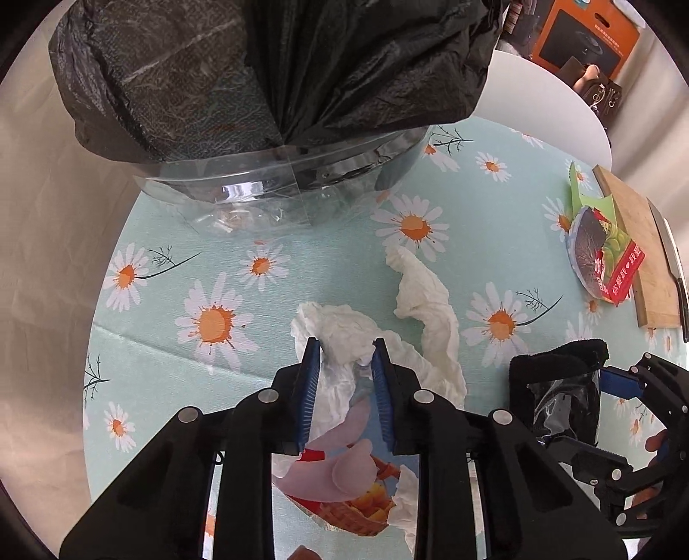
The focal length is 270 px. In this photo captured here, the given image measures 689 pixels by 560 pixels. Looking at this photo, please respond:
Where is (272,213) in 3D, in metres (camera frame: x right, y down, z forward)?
(-0.036, -0.034, 0.129)

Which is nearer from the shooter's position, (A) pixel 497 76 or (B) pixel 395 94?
(B) pixel 395 94

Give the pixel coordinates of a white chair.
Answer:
[538, 99]

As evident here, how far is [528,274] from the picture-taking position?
181 mm

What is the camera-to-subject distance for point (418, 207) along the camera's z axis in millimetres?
199

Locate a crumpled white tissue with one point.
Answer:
(340, 328)

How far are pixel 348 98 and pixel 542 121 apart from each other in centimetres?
47.4

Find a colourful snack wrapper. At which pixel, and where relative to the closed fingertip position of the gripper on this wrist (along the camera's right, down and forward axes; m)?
[349,504], offset (0.003, 0.062, -0.047)

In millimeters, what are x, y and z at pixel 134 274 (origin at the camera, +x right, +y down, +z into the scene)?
(-177, -5, 173)

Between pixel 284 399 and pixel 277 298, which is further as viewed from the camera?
pixel 277 298

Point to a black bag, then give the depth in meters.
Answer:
(280, 86), 0.056 meters

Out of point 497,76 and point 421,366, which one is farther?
point 497,76

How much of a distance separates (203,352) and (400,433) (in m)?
0.144

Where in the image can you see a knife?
(672, 259)

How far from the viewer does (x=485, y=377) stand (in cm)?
15.3

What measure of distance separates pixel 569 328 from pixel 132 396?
36.0cm

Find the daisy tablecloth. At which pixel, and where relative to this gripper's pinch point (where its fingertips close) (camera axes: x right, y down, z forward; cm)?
(207, 276), offset (-9.9, -3.8, 4.4)

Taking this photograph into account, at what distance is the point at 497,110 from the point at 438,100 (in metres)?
0.400

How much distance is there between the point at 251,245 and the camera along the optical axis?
18.4 cm

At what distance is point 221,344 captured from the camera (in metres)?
0.158

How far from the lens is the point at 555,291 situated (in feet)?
0.579

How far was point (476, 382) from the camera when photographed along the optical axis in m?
0.152

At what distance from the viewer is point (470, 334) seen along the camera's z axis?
0.164 meters
